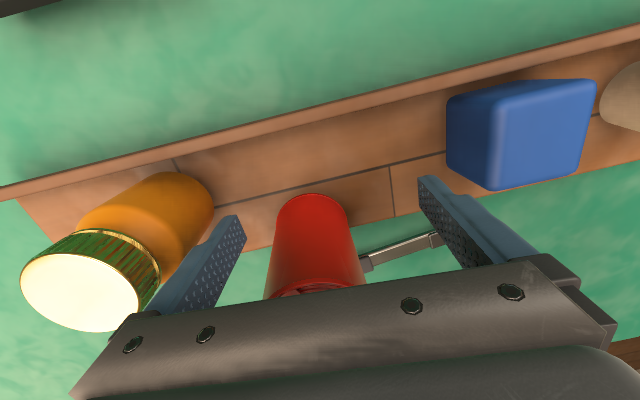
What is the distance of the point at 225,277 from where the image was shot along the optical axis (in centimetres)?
12.8

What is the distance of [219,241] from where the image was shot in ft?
0.427

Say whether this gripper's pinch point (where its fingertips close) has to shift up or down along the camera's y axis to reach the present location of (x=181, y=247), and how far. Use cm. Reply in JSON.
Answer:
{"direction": "down", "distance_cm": 2.0}

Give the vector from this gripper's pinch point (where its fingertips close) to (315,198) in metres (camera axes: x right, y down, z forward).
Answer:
(-0.007, -0.007, 0.028)

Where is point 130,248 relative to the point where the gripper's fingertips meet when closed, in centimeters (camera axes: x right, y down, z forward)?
(-8.8, 1.5, -4.3)

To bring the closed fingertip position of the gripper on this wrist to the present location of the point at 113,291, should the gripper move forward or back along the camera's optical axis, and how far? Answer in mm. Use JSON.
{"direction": "back", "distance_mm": 49}

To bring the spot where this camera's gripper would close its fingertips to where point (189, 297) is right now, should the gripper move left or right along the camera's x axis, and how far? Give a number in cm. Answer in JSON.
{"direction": "left", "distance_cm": 5.7}

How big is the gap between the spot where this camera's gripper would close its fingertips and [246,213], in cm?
7.3

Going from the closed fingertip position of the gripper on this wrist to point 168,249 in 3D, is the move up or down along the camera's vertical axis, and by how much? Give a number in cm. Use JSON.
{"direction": "down", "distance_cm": 2.0}

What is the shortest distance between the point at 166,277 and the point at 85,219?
0.047 metres

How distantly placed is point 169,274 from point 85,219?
0.047 m

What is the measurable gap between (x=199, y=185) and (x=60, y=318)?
95 millimetres

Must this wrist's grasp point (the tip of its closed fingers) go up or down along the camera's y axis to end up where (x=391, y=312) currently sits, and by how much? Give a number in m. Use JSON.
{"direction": "down", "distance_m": 0.019}

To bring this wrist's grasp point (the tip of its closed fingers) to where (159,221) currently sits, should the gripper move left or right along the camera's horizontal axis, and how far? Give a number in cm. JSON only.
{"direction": "left", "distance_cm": 8.7}

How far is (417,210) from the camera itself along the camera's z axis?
0.201m

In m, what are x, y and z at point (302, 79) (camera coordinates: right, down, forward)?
(-0.012, -0.081, 0.166)

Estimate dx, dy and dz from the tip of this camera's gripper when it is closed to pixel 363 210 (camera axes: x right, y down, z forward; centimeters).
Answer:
(3.1, 0.2, 4.5)

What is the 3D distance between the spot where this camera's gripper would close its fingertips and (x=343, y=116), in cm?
6.5

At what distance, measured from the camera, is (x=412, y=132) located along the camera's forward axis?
17.3 centimetres

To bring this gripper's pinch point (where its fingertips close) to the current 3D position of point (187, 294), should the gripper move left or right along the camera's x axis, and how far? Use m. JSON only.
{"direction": "left", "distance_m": 0.057}
